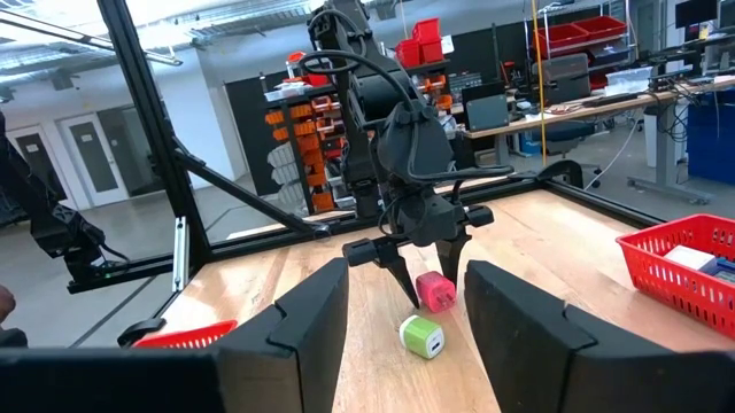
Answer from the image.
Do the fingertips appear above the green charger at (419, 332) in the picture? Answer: Yes.
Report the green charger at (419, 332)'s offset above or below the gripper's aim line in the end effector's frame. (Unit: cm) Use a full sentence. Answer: The up/down offset of the green charger at (419, 332) from the tool axis, in the end effector's frame, is 18.1 centimeters down.
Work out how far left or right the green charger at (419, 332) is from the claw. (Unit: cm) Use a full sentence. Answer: Relative to the jaws, the side-to-side position of the green charger at (419, 332) is 3.8 centimeters right.
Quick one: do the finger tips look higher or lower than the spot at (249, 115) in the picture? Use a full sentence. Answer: The finger tips are lower in the picture.
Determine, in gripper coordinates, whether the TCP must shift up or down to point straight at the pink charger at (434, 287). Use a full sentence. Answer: For pointing at the pink charger at (434, 287), the required vertical shift in the gripper's frame is down.
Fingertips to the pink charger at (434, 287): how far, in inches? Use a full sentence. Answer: Measured at the fingertips, my distance to the pink charger at (434, 287) is 12.6 inches.
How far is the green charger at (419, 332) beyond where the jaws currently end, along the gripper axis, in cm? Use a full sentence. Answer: The fingertips would draw even with the green charger at (419, 332) after a forward move of 20.0 centimeters.
